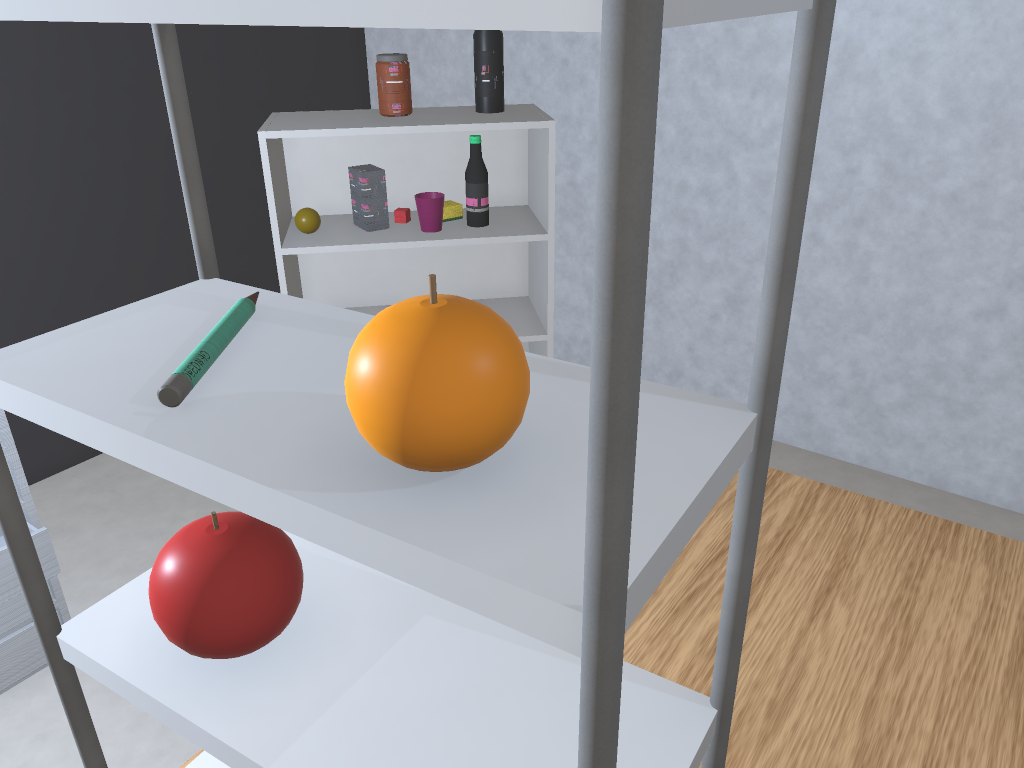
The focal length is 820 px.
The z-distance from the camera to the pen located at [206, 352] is thirty-nine centimetres.
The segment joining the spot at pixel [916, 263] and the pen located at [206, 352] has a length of two hundred forty centimetres.
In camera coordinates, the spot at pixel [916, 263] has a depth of two hundred thirty-seven centimetres.
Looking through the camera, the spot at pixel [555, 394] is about thirty-six centimetres away.
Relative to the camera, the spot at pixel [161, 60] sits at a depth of forty-six centimetres.
